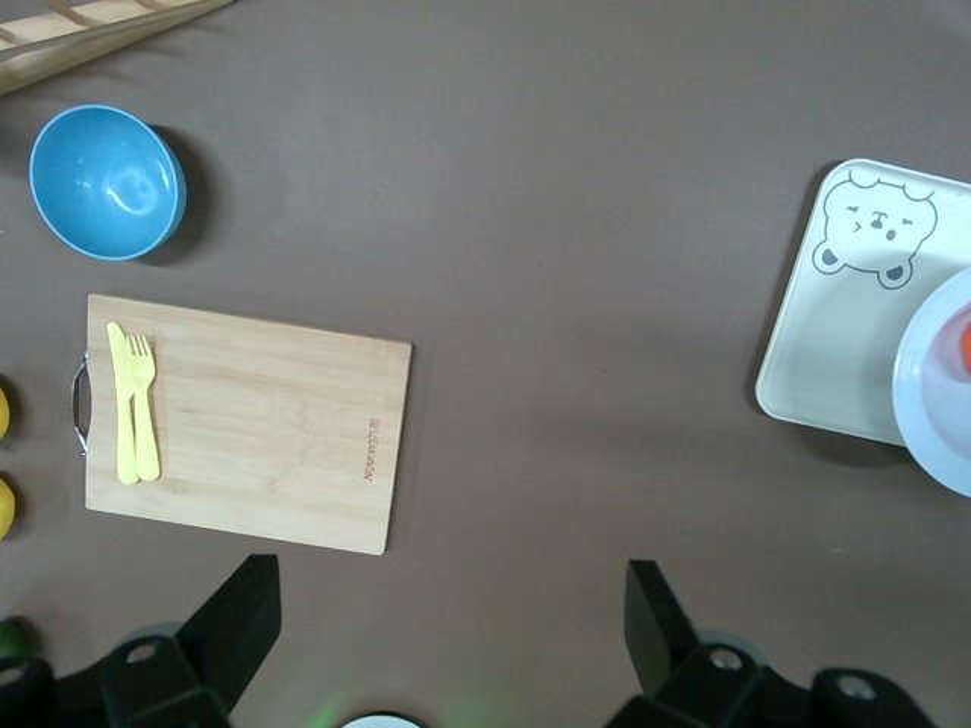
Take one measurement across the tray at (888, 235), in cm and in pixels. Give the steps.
Actual size ≈ 26.8 cm
Edge pixels: (828, 430), (912, 172)
Size in pixels = √((912 − 828)² + (430 − 172)²) = 271 px
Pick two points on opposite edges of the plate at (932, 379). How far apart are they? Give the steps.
Actual size ≈ 17.5 cm
Edge pixels: (931, 294), (931, 475)
Size in pixels = 475 − 294 = 181 px
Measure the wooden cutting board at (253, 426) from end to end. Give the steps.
Actual size ≈ 32.7 cm
Edge pixels: (91, 402), (398, 449)
Size in pixels = √((398 − 91)² + (449 − 402)²) = 311 px
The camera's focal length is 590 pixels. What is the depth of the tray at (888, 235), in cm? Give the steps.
Distance = focal length × actual size / size in pixels = 590 × 26.8 / 271 = 58.3 cm
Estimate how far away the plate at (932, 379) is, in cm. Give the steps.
Distance = focal length × actual size / size in pixels = 590 × 17.5 / 181 = 57.0 cm
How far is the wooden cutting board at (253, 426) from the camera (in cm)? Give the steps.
Distance = focal length × actual size / size in pixels = 590 × 32.7 / 311 = 62.0 cm
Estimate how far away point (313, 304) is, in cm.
60.1
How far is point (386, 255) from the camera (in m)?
0.591
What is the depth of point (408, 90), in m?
0.559
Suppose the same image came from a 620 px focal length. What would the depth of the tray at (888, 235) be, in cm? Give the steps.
Distance = focal length × actual size / size in pixels = 620 × 26.8 / 271 = 61.3 cm
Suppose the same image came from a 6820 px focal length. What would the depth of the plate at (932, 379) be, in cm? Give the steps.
Distance = focal length × actual size / size in pixels = 6820 × 17.5 / 181 = 659.4 cm
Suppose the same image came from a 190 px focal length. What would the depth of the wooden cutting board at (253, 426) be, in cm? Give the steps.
Distance = focal length × actual size / size in pixels = 190 × 32.7 / 311 = 20.0 cm
